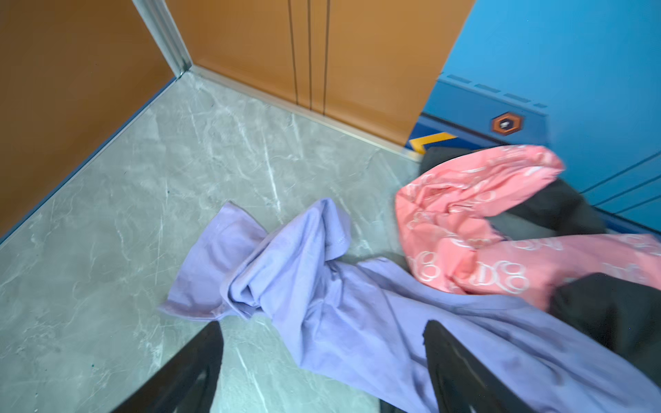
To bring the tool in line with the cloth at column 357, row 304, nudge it right.
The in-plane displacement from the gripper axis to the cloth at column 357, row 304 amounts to 2.0 inches to the right and 6.9 inches down.
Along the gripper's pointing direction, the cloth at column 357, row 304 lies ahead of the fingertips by 6.4 inches.
